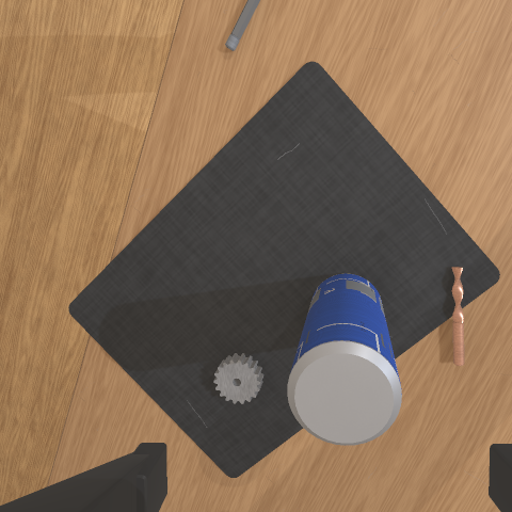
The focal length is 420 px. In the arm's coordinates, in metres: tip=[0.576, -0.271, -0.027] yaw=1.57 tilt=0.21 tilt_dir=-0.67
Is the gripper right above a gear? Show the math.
Gear: at (238, 378)
Where the gripper would land: (336, 357)
Gap right in the picture ~ -0.079 m
Gap up in the picture ~ -0.079 m
Picture right, in the arm's axes = (cos(yaw), sin(yaw)) = (cos(1.57), sin(1.57)) = (0.001, 1.000)
Picture up, in the arm's axes = (-sin(yaw), cos(yaw)) = (-1.000, 0.001)
Move = gap right * picture right + gap up * picture up = -0.079 * (0.001, 1.000) + (-0.079) * (-1.000, 0.001) = (0.079, -0.079) m
Goal = tip + move = (0.576, -0.271) + (0.079, -0.079) = (0.655, -0.350) m
Distance to move = sqrt(0.079**2 + (-0.079)**2) = 0.112 m
Lined up (within 0.02 m)? 0.112 >= 0.02, so no
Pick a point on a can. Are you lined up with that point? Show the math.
Can: at (345, 365)
Where the gripper would land: (336, 357)
Gap right in the picture ~ 0.004 m
Gap up in the picture ~ -0.003 m
Picture right, in the arm's axes = (cos(yaw), sin(yaw)) = (cos(1.57), sin(1.57)) = (0.001, 1.000)
Picture up, in the arm's axes = (-sin(yaw), cos(yaw)) = (-1.000, 0.001)
Move = gap right * picture right + gap up * picture up = 0.004 * (0.001, 1.000) + (-0.003) * (-1.000, 0.001) = (0.003, 0.004) m
Goal = tip + move = (0.576, -0.271) + (0.003, 0.004) = (0.579, -0.267) m
Distance to move = sqrt(0.003**2 + 0.004**2) = 0.005 m
Lined up (within 0.02 m)? 0.005 < 0.02, so yes
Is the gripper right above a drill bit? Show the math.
Drill bit: at (458, 319)
Where the gripper would land: (336, 357)
Gap right in the picture ~ 0.085 m
Gap up in the picture ~ -0.025 m (measured parallel to the ground, though from here the point appears above the landing spot)
Picture right, in the arm's axes = (cos(yaw), sin(yaw)) = (cos(1.57), sin(1.57)) = (0.001, 1.000)
Picture up, in the arm's axes = (-sin(yaw), cos(yaw)) = (-1.000, 0.001)
Move = gap right * picture right + gap up * picture up = 0.085 * (0.001, 1.000) + (-0.025) * (-1.000, 0.001) = (0.025, 0.085) m
Goal = tip + move = (0.576, -0.271) + (0.025, 0.085) = (0.601, -0.186) m
Distance to move = sqrt(0.025**2 + 0.085**2) = 0.089 m
Lined up (within 0.02 m)? 0.089 >= 0.02, so no
